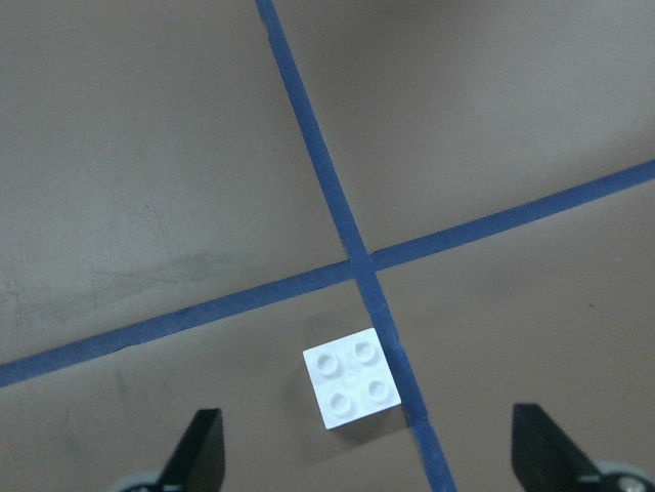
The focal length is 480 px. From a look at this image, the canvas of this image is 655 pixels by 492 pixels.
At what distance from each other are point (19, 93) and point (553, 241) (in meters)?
0.30

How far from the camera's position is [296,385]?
0.21 meters

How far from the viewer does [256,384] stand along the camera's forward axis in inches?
8.31

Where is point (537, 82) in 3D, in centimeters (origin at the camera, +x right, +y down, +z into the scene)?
(11.8, -9.3, 26.9)

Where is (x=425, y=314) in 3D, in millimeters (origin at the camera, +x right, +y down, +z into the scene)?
(45, 32, 222)

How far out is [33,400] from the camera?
20.8cm

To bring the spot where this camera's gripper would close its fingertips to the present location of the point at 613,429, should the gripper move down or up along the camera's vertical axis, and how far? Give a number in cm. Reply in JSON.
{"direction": "down", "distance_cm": 2.2}

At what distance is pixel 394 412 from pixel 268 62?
0.658 feet

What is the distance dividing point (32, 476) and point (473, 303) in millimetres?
206

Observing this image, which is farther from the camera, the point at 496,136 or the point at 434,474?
the point at 496,136

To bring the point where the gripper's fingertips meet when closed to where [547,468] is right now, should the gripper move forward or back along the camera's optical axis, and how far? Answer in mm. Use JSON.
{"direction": "back", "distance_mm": 38}

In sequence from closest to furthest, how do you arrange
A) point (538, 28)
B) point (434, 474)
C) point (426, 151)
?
point (434, 474) → point (426, 151) → point (538, 28)

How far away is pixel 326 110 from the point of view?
0.861ft

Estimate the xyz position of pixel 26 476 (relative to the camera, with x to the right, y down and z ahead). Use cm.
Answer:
(-12.7, 9.6, 19.7)

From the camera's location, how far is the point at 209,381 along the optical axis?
0.21 meters

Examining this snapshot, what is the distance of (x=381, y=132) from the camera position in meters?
0.26

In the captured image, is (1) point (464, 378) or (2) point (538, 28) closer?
(1) point (464, 378)

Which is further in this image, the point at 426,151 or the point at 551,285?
the point at 426,151

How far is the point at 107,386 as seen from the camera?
0.21m

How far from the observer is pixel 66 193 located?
0.24 m

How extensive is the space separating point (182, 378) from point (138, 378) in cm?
2.0

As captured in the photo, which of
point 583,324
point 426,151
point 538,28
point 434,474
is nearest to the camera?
point 434,474

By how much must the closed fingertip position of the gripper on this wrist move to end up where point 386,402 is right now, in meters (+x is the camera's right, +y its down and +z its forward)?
(0.011, 0.005, 0.029)

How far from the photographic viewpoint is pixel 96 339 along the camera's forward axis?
0.22 m

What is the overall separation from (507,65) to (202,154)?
180 mm

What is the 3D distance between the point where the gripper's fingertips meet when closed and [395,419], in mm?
52

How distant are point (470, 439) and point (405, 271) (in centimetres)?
7.9
